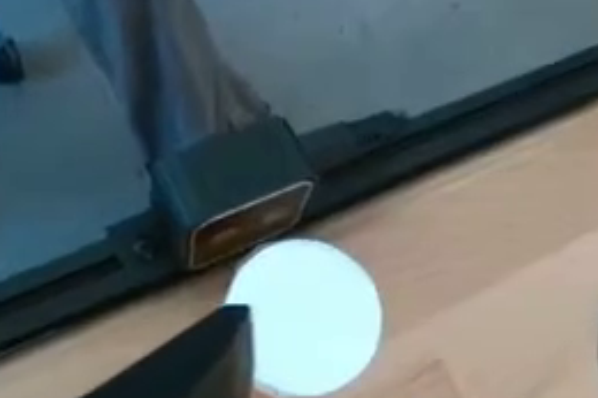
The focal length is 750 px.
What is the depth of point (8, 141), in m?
1.121
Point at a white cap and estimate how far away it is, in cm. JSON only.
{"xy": [307, 291], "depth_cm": 22.1}
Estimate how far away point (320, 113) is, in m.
1.286
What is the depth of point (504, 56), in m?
1.424
